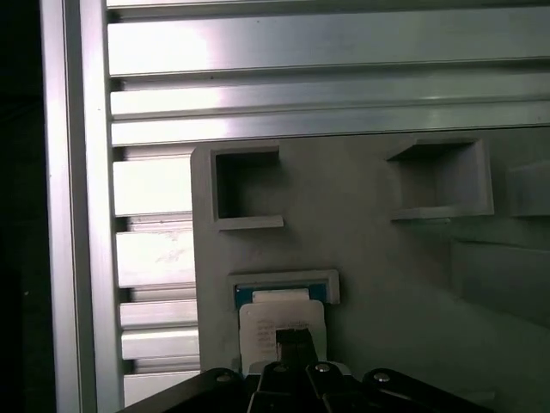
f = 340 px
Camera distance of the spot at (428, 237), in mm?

188 mm

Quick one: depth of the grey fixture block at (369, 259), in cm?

18.7 cm

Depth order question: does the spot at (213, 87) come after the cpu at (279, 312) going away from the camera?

Yep

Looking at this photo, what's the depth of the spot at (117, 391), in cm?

18.9 cm

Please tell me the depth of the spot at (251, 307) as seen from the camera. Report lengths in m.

0.170 m

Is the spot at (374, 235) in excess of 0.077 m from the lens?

Yep

